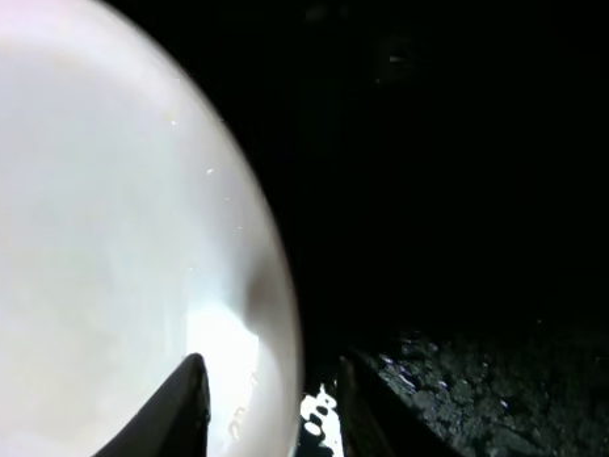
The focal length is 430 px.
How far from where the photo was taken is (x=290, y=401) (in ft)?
0.366

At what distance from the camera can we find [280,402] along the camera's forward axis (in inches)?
4.41

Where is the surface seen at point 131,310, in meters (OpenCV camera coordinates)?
(-0.049, 0.023, 0.115)

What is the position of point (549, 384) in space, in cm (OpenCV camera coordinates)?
(5.6, 3.6, 10.3)

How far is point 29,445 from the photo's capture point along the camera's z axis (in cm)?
13.0

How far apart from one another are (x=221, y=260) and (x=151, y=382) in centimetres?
4.4

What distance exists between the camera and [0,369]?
128 millimetres

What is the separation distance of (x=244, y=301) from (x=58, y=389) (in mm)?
71

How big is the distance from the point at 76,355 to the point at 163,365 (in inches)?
1.15

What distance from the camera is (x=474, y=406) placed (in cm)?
10.7

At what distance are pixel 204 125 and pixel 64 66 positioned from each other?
0.041 m

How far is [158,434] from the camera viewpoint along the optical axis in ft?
0.195

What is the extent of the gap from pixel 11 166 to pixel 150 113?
49mm

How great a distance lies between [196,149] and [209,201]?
13 millimetres

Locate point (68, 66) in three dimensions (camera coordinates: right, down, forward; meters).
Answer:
(-0.061, -0.042, 0.104)

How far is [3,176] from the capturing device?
0.380 ft

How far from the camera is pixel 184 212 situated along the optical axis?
0.351 ft

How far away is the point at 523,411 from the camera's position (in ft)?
0.346
